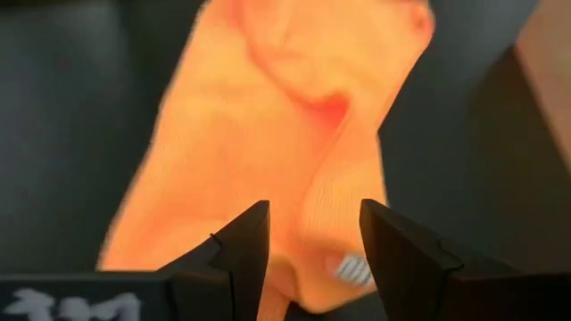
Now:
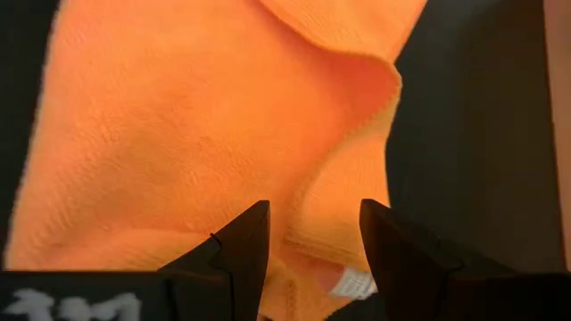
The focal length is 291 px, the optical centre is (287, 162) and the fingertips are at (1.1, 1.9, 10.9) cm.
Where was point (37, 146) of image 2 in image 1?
[139, 173]
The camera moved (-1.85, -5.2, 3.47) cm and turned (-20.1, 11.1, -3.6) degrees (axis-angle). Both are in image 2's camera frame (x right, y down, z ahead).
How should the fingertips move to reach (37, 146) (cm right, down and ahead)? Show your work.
Same point in image 1: (139, 173)
Lens distortion: small
Without the rotation = (139, 173) rotated by (20.1, -11.1, 3.6) degrees = (49, 48)
Parallax in y = 48 - 146 = -98 px
Pixels from centre = 48 - 162 = -114 px
Depth = (focal length * move down - pixels from centre * move ahead) / parallax = (291 * (-5.2) - (-114) * 3.47) / (-98) = (-1513.2 - (-395.58)) / (-98) = -1117.62 / (-98) = 11.4 cm
Right of the camera = (x - centre x) * depth / focal length = (37 - 287) * 11.4 / 291 = -9.8 cm
Down from the camera = (y - centre y) * depth / focal length = (146 - 162) * 11.4 / 291 = -0.6 cm
From the fingertips = (right, down, depth) - fingertips = (-9.8, -0.6, 11.4) - (1.1, 1.9, 10.9) = (-10.9, -2.5, 0.5) cm
Is that point where the fingertips would close? no
